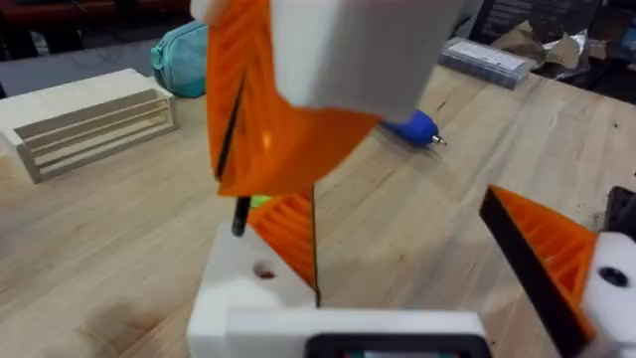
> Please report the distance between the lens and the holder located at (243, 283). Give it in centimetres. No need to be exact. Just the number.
13
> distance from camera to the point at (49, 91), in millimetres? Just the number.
459
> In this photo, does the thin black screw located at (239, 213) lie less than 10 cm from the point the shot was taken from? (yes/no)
No
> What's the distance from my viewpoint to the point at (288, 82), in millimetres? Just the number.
85
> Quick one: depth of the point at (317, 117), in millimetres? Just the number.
89
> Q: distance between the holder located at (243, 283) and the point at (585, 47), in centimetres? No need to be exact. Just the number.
162
